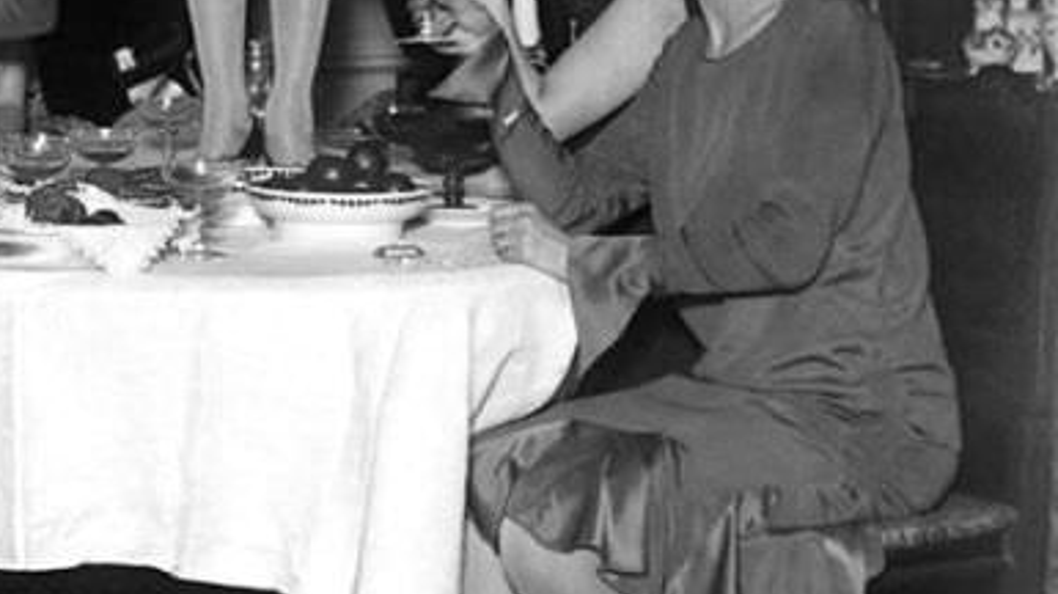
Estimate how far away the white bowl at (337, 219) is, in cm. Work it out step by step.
Opposite edges: (246, 195), (429, 202)
Physical span ≈ 22.8 cm
Span in the image = √((429 − 246)² + (202 − 195)²) = 183 px
Focal length ≈ 3150 px
Depth = focal length × physical span / span in the image = 3150 × 22.8 / 183 = 392.5 cm
